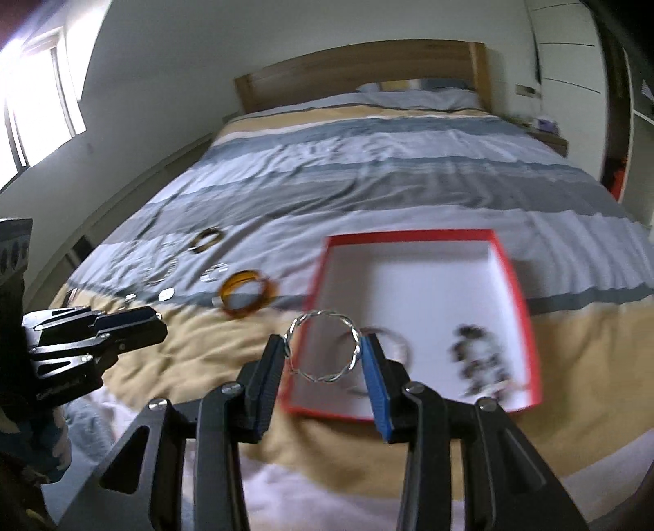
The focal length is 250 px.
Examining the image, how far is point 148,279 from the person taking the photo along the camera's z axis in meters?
0.408

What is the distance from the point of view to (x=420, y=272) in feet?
0.910

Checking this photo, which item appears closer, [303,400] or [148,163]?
[303,400]

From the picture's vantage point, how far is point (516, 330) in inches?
7.02

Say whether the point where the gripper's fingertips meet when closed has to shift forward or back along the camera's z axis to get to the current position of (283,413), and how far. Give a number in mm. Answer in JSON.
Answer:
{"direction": "forward", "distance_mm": 60}

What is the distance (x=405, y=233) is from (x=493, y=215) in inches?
6.84

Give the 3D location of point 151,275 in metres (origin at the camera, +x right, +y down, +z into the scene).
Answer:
(-0.341, 0.002, 0.413)

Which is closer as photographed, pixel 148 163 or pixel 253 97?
pixel 148 163

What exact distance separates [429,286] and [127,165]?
1.831 meters

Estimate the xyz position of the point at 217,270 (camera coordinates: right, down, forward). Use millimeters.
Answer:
(-168, -6, 372)

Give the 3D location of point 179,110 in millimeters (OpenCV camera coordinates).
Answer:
(-1174, -1339, 1459)

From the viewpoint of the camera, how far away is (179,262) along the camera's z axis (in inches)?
16.54

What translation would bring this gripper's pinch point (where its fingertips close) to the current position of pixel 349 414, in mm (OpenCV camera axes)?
(21, 82, 60)

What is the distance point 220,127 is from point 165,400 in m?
2.370

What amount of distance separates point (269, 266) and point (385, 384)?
0.944 feet

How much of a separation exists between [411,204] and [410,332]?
23.9 centimetres

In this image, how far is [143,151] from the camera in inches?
49.61

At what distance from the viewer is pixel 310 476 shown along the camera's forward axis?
14.8 cm

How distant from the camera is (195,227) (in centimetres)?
51.9

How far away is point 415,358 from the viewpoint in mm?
210

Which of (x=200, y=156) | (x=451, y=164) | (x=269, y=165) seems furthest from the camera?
(x=200, y=156)

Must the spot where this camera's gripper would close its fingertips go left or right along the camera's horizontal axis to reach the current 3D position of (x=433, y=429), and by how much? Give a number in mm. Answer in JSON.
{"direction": "right", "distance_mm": 30}

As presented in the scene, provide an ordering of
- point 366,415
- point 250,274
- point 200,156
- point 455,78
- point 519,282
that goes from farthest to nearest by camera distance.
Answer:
1. point 200,156
2. point 455,78
3. point 250,274
4. point 519,282
5. point 366,415

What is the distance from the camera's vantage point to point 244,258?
0.376 m

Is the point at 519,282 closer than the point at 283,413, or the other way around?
the point at 283,413

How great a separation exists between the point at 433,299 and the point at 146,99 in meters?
2.113

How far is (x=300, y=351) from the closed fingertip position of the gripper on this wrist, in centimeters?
9.7
